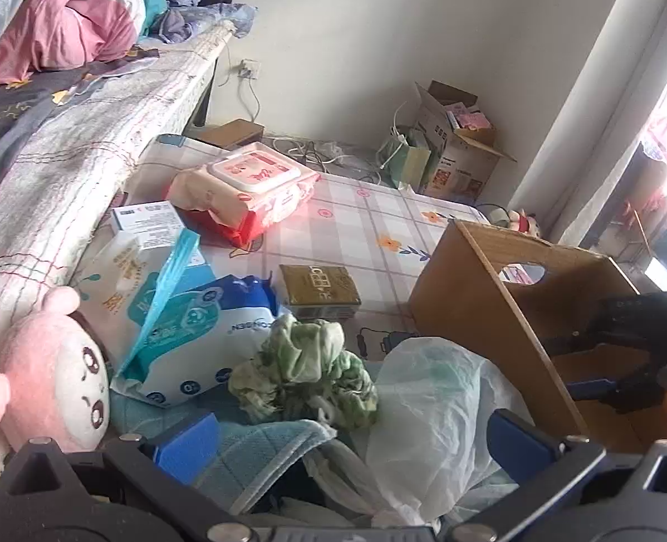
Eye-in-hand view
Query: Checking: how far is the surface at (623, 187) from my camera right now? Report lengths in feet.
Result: Roughly 5.3 ft.
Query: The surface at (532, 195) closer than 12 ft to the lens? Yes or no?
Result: Yes.
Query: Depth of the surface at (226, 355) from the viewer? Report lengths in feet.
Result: Roughly 0.8 ft.
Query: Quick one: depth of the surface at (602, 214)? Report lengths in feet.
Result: Roughly 5.6 ft.
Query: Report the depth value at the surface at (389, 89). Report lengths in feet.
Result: Roughly 5.9 ft.
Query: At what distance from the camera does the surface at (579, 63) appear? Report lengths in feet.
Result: Roughly 4.1 ft.
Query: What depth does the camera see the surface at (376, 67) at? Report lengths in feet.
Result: Roughly 5.7 ft.
